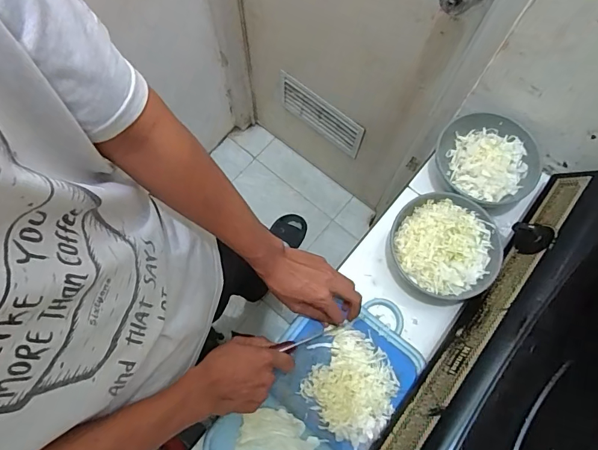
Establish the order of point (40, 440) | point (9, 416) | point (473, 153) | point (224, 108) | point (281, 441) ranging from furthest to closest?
point (224, 108), point (473, 153), point (281, 441), point (40, 440), point (9, 416)

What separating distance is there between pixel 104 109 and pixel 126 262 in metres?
0.138

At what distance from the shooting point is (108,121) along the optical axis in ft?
1.053

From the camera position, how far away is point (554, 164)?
2.264 ft

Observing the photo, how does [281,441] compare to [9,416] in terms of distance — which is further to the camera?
[281,441]

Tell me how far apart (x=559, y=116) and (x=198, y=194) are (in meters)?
0.539

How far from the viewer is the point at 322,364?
0.598m

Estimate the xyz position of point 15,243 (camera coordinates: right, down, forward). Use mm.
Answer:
(-190, 12, 274)

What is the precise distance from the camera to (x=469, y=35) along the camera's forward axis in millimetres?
714

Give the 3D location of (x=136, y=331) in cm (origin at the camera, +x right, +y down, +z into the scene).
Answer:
(-15.7, 10.3, 39.5)

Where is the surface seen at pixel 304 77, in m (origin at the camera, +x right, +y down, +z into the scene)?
(0.015, -0.433, 1.215)

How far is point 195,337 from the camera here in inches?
19.27

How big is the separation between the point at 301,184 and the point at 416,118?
67.4 cm

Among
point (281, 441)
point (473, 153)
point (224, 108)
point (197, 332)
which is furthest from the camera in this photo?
point (224, 108)

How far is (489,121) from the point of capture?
676mm

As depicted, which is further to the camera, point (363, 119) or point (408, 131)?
point (363, 119)

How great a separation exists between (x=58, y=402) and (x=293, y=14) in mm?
1022

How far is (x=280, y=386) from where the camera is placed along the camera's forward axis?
588mm

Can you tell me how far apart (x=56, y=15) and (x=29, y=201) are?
0.388 feet

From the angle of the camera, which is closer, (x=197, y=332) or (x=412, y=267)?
(x=197, y=332)

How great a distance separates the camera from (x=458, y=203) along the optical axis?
63.4cm

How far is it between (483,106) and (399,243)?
28.8 centimetres

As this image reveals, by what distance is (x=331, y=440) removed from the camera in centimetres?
56.7
